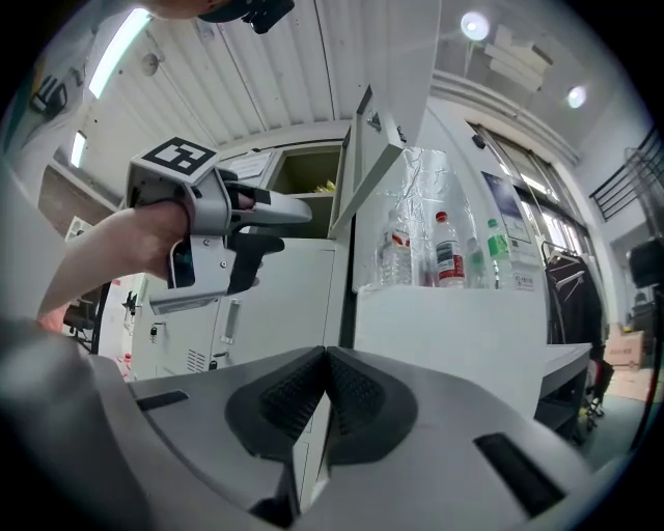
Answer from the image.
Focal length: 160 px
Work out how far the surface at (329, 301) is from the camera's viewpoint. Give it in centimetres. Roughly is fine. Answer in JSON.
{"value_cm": 33}
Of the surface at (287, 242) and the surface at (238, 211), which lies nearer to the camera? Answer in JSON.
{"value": "surface at (238, 211)"}
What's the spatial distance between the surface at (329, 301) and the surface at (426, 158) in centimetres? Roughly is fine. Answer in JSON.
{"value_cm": 75}
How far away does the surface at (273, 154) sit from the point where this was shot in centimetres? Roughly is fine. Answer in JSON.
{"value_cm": 53}
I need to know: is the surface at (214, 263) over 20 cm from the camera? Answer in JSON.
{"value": false}
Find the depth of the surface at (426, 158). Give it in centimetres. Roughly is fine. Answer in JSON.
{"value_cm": 54}
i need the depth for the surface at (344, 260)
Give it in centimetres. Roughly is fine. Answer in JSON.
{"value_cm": 35}
